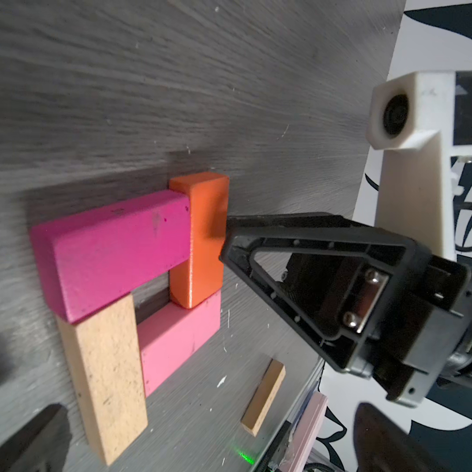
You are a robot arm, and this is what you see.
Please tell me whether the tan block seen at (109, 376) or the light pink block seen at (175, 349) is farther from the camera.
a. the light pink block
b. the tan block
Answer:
a.
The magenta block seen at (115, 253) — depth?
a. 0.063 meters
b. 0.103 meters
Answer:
b.
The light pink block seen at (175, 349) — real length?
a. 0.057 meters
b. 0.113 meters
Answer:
a.
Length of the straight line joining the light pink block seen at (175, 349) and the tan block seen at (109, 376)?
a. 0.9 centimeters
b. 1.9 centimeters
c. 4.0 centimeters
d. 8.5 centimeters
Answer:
c.
